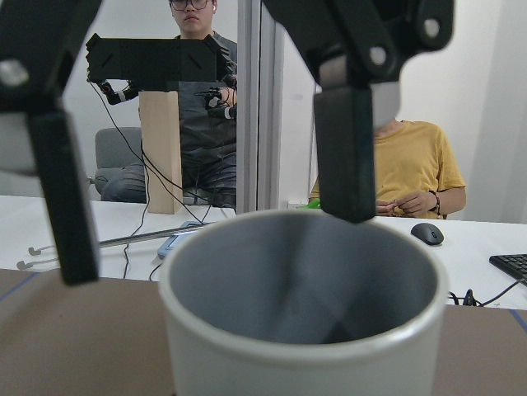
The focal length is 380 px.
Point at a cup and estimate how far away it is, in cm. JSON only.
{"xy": [290, 303], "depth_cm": 15.7}
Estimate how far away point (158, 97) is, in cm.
117.8
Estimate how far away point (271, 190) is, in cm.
56.1
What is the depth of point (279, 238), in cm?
15.5
